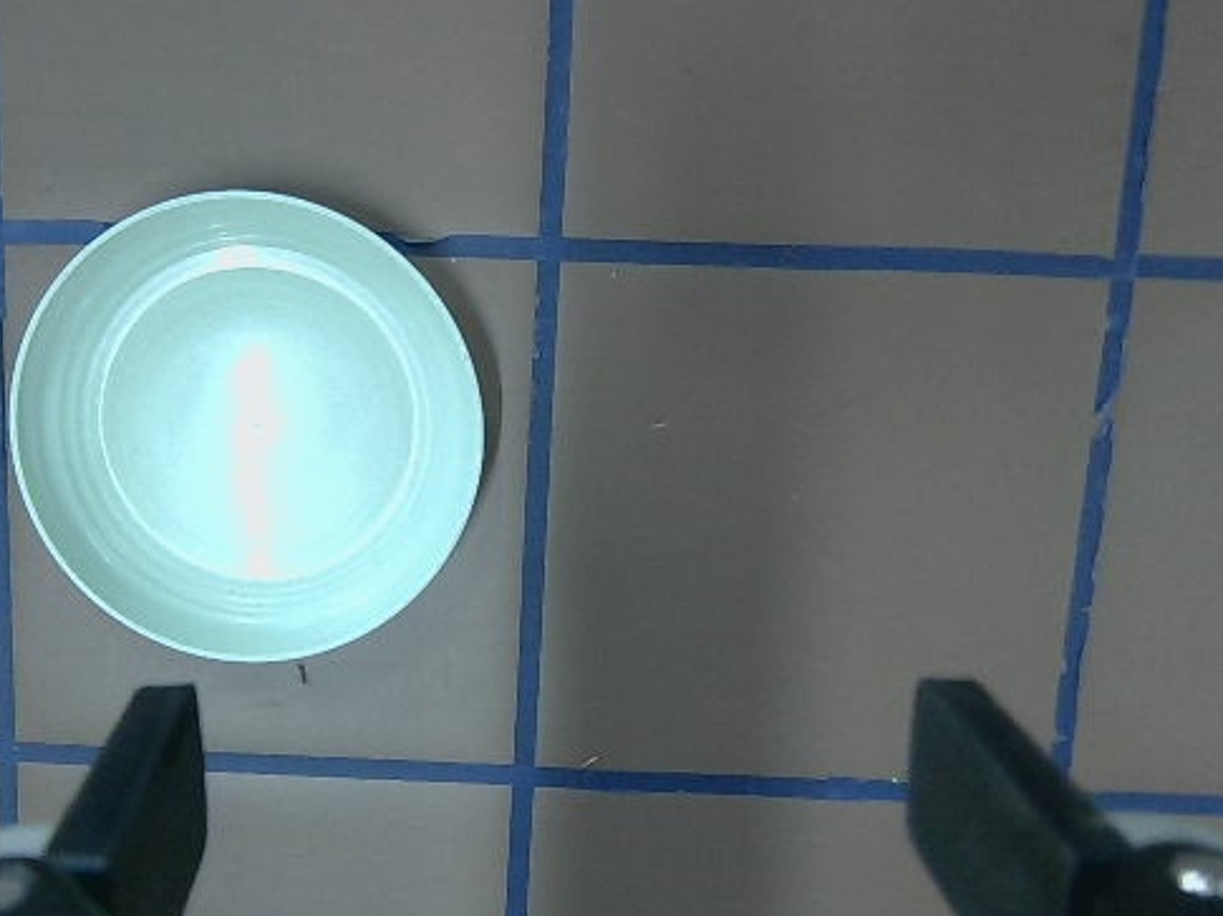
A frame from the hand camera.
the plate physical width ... 197 mm
